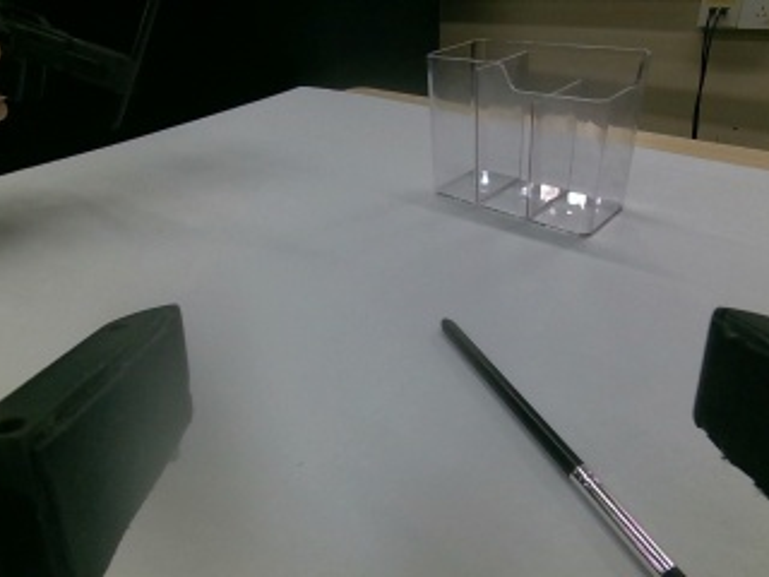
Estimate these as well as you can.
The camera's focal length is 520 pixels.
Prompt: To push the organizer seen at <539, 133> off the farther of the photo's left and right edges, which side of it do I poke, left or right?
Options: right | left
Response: right

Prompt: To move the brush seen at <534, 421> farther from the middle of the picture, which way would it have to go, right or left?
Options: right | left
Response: right

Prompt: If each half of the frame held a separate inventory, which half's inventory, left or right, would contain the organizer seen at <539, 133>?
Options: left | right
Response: right

